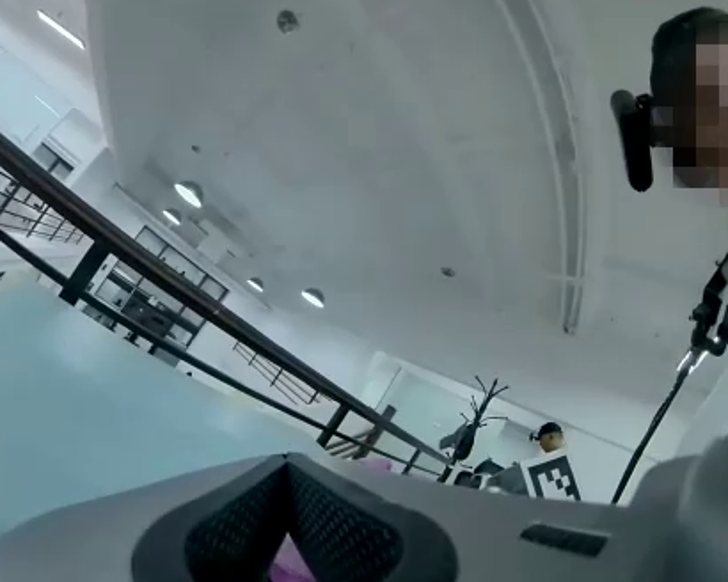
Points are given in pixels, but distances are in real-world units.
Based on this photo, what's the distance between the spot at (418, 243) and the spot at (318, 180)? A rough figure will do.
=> The straight-line distance between the spot at (418, 243) and the spot at (318, 180) is 5 ft.
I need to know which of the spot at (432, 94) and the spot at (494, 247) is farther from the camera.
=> In this photo, of the spot at (432, 94) and the spot at (494, 247), the more distant one is the spot at (494, 247).
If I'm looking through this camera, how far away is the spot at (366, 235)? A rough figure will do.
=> As far as I can tell, the spot at (366, 235) is 14 ft from the camera.
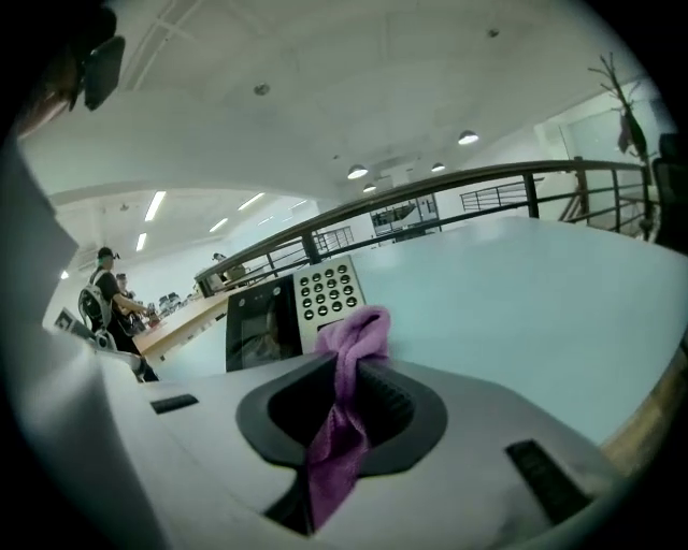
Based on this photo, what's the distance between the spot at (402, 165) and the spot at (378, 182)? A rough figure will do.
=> The straight-line distance between the spot at (402, 165) and the spot at (378, 182) is 4 ft.
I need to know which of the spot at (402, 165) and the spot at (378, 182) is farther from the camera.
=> In this photo, of the spot at (402, 165) and the spot at (378, 182), the more distant one is the spot at (378, 182).
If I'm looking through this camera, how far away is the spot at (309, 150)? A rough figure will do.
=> As far as I can tell, the spot at (309, 150) is 11 ft from the camera.
